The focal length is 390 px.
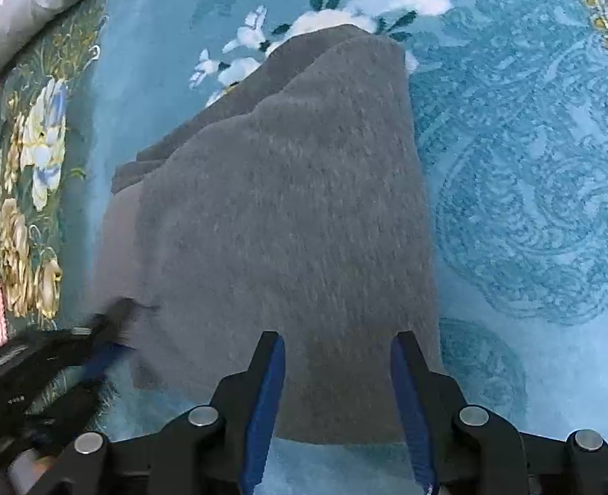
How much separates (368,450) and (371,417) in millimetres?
81

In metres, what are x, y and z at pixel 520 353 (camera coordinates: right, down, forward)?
(0.116, 0.058, 0.181)

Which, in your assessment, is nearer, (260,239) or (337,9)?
(260,239)

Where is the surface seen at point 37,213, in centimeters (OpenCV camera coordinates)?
(-41.9, -4.9, 50.5)

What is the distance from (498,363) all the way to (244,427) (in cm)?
16.4

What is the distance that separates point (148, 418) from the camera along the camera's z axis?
35.9 cm

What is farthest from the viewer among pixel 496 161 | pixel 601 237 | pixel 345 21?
pixel 345 21

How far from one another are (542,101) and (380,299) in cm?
13.7

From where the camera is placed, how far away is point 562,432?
165mm

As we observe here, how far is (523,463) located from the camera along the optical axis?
59mm

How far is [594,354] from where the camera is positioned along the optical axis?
0.518 ft

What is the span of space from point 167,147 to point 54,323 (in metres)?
0.376

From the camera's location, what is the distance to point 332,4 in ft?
0.765

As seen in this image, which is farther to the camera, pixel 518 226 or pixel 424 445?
pixel 518 226

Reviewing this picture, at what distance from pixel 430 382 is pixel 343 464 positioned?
0.622 ft

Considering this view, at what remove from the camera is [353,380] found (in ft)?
0.575

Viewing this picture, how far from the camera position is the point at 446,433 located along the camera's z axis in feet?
0.243

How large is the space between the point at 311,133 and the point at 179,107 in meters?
0.184

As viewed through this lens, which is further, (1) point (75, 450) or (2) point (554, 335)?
(2) point (554, 335)

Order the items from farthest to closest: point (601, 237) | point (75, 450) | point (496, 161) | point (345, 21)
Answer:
point (345, 21), point (496, 161), point (601, 237), point (75, 450)

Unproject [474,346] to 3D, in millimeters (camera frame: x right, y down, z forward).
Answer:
(93, 56, 196)

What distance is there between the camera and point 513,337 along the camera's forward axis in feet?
0.603

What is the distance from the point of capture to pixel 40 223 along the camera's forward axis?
1.640ft
